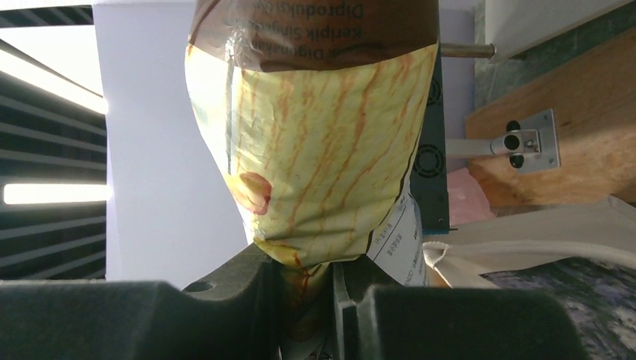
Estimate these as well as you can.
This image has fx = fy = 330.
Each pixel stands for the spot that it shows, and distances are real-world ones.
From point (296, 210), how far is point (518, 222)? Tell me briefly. About 41.3 cm.
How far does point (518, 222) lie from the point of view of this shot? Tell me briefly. The camera is 40.5 cm from point (518, 222).
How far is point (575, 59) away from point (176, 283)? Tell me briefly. About 91.4 cm.
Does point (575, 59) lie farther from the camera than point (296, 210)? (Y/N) Y
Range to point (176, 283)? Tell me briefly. The depth is 79.0 cm.
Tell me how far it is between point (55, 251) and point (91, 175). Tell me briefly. I get 64.3 cm.
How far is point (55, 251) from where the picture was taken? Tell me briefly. I'd say 251.0 cm.
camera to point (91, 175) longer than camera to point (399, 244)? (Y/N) Y
